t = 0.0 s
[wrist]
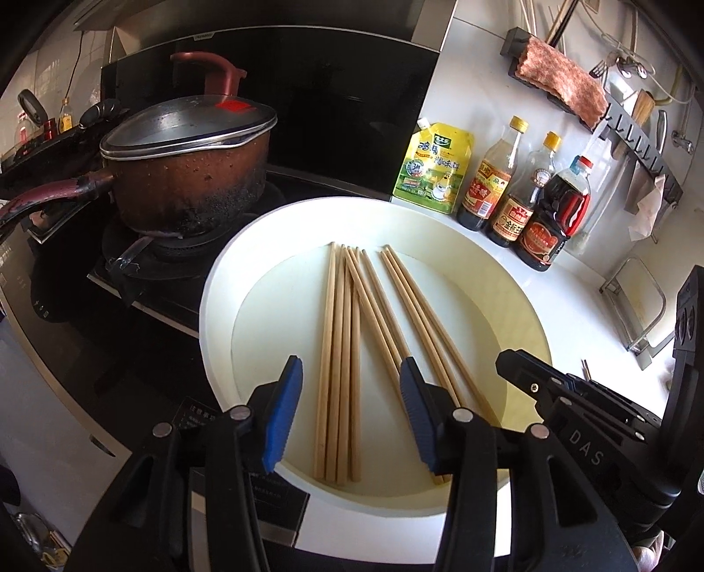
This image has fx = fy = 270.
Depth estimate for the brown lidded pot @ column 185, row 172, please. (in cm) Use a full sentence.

Seen from the camera, the brown lidded pot @ column 185, row 172 lies at a depth of 16.9 cm.

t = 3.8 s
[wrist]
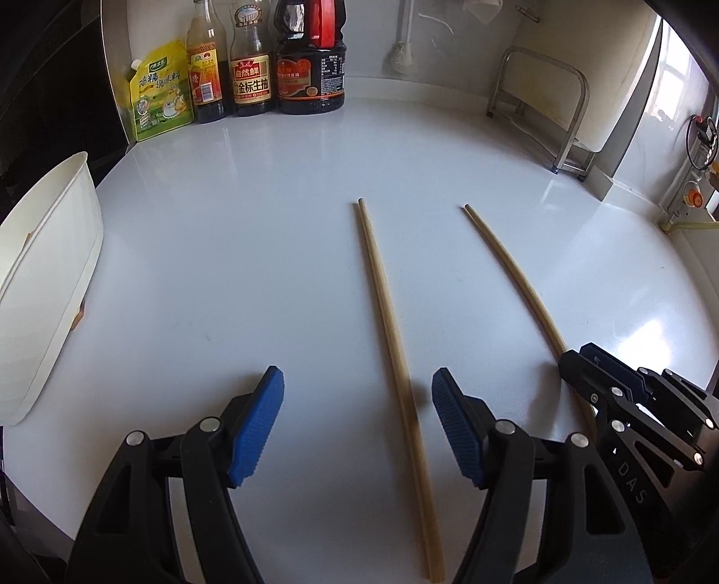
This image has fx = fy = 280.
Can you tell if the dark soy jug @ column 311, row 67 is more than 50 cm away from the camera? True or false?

false

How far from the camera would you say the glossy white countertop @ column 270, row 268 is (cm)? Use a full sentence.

The distance from the camera to the glossy white countertop @ column 270, row 268 is 16.1 cm.

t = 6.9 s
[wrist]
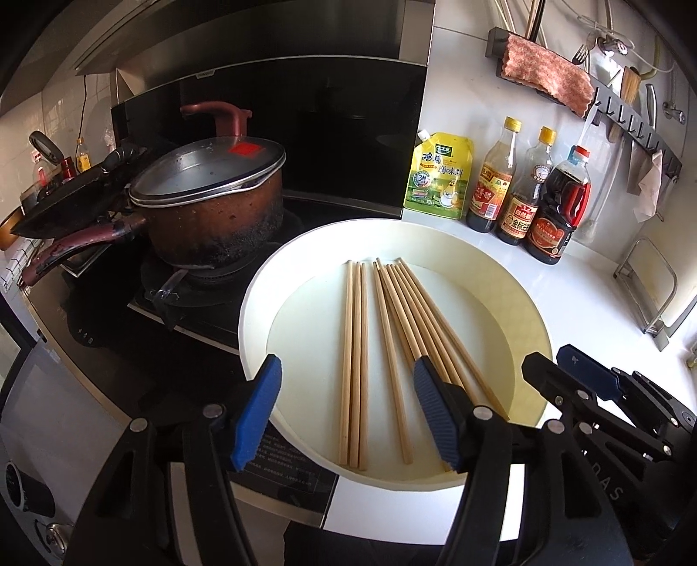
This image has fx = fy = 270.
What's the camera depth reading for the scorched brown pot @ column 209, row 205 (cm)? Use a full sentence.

The depth at the scorched brown pot @ column 209, row 205 is 21.2 cm.

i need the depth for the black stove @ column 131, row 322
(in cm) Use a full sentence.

In camera coordinates, the black stove @ column 131, row 322 has a depth of 26.9 cm.

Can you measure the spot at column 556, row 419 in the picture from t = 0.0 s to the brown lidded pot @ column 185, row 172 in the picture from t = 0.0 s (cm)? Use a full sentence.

In the real scene, the spot at column 556, row 419 in the picture from t = 0.0 s and the brown lidded pot @ column 185, row 172 in the picture from t = 0.0 s are separated by 28.8 cm, point to point.

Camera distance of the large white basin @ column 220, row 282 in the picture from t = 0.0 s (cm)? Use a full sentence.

The distance from the camera to the large white basin @ column 220, row 282 in the picture from t = 0.0 s is 17.5 cm.

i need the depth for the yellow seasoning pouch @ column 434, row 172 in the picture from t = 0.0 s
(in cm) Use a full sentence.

Measured from the camera, the yellow seasoning pouch @ column 434, row 172 in the picture from t = 0.0 s is 46.6 cm away.

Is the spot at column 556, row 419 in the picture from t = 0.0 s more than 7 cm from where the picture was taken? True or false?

true

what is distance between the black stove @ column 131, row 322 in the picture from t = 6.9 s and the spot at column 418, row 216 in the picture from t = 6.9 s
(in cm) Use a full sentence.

The real-world distance between the black stove @ column 131, row 322 in the picture from t = 6.9 s and the spot at column 418, row 216 in the picture from t = 6.9 s is approximately 53.4 cm.

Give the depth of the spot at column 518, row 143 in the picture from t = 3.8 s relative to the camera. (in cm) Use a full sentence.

The depth of the spot at column 518, row 143 in the picture from t = 3.8 s is 33.6 cm.

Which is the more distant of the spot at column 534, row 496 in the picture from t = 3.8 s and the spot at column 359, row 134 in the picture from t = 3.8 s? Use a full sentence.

Depth comparison of the spot at column 534, row 496 in the picture from t = 3.8 s and the spot at column 359, row 134 in the picture from t = 3.8 s: the farther is the spot at column 359, row 134 in the picture from t = 3.8 s.

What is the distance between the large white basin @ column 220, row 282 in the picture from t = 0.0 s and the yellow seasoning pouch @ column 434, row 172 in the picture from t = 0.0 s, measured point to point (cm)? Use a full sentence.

Taking depth into account, the large white basin @ column 220, row 282 in the picture from t = 0.0 s and the yellow seasoning pouch @ column 434, row 172 in the picture from t = 0.0 s are 44.9 cm apart.

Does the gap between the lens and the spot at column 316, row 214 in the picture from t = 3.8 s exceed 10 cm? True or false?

true

